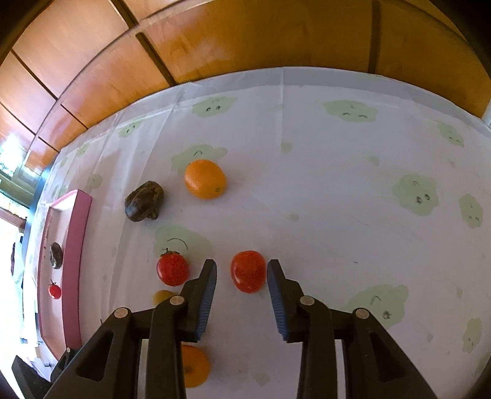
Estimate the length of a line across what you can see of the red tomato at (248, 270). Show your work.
Real span: about 3.1 cm
Opposite edges: (248, 250), (248, 293)
Apparent span = 293 - 250 = 43 px
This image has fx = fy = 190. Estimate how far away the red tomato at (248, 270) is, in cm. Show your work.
Distance = focal length * real span / apparent span = 190 * 3.1 / 43 = 13.7 cm
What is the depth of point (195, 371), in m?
0.096
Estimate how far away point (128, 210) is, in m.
0.166
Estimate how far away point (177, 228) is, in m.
0.173
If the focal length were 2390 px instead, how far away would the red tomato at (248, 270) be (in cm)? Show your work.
Distance = focal length * real span / apparent span = 2390 * 3.1 / 43 = 172.3 cm
